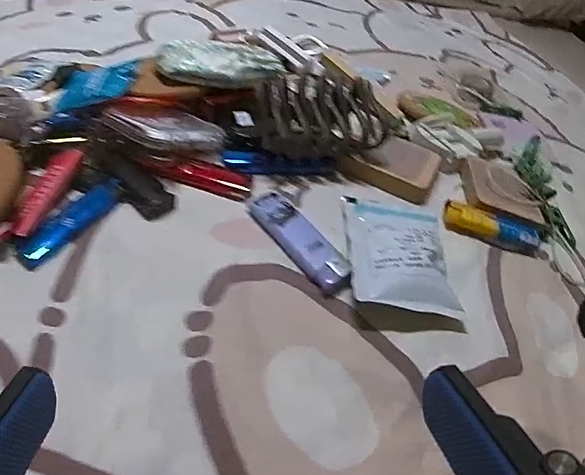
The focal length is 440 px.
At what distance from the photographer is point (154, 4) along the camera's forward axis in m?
0.559

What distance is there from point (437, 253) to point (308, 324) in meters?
0.095

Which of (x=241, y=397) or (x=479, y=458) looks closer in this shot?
(x=479, y=458)

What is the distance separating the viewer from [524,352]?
0.225m

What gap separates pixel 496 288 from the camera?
260 mm

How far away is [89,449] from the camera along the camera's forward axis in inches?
5.78

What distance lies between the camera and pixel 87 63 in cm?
40.3

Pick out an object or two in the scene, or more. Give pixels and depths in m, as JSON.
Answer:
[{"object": "purple lighter", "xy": [298, 242], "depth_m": 0.248}, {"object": "bed", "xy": [212, 470], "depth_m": 0.153}]

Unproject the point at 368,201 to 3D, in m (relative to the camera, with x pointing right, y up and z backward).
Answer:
(0.052, 0.024, -0.297)

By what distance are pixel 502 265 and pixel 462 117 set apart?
21.3 centimetres

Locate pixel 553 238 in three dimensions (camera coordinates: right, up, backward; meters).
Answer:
(0.216, 0.000, -0.314)

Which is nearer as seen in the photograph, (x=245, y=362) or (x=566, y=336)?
(x=245, y=362)

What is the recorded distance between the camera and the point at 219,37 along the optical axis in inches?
16.84

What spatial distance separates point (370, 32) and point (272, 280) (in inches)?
20.56

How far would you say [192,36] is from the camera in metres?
0.482

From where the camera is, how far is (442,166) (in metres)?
0.348

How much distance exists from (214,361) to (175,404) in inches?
1.10

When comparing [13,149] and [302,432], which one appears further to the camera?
[13,149]
